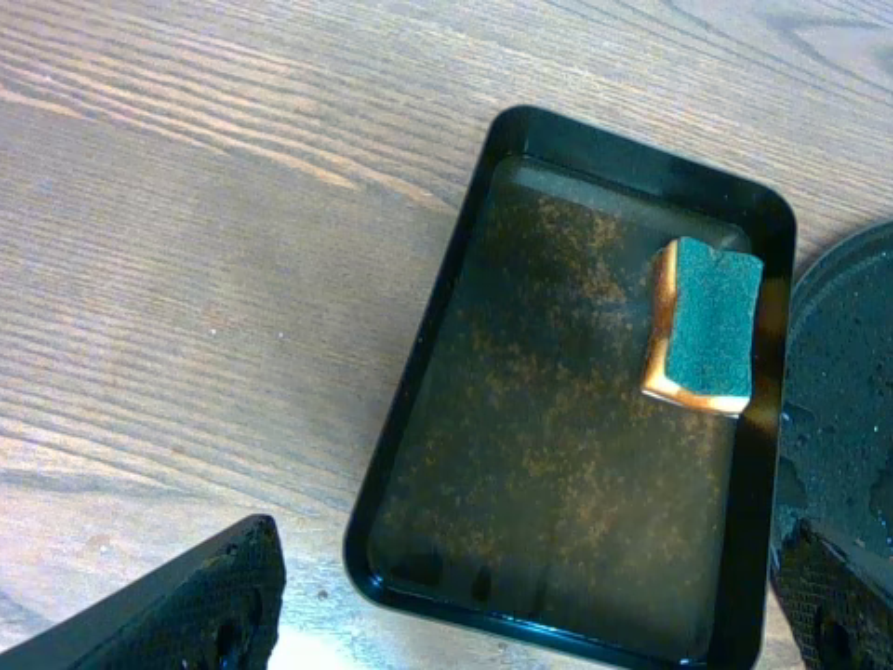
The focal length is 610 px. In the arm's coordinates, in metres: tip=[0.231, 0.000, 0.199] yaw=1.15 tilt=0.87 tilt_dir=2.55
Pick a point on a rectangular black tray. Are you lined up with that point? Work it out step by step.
Rectangular black tray: at (562, 514)
Going straight down, the gripper lands at: (442, 572)
Error right in the picture ≈ 0.058 m
Error up in the picture ≈ 0.028 m
Picture right, in the arm's axes = (cos(yaw), sin(yaw)) = (cos(1.15), sin(1.15)) = (0.408, 0.913)
Picture up, in the arm's axes = (-sin(yaw), cos(yaw)) = (-0.913, 0.408)
Move = error right × picture right + error up × picture up = 0.058 × (0.408, 0.913) + 0.028 × (-0.913, 0.408) = (-0.002, 0.064) m
New position = tip + move = (0.231, 0.000) + (-0.002, 0.064) = (0.229, 0.064) m
Distance to move = √((-0.002)² + 0.064²) = 0.064 m
Lined up (within 0.02 m)? 0.064 ≥ 0.02, so no
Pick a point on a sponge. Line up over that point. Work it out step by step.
Sponge: at (707, 278)
Going straight down, the gripper lands at: (442, 572)
Error right in the picture ≈ 0.135 m
Error up in the picture ≈ 0.154 m
Picture right, in the arm's axes = (cos(yaw), sin(yaw)) = (cos(1.15), sin(1.15)) = (0.408, 0.913)
Picture up, in the arm's axes = (-sin(yaw), cos(yaw)) = (-0.913, 0.408)
Move = error right × picture right + error up × picture up = 0.135 × (0.408, 0.913) + 0.154 × (-0.913, 0.408) = (-0.086, 0.186) m
New position = tip + move = (0.231, 0.000) + (-0.086, 0.186) = (0.145, 0.186) m
Distance to move = √((-0.086)² + 0.186²) = 0.205 m
Lined up before moving (within 0.02 m)? 0.205 ≥ 0.02, so no
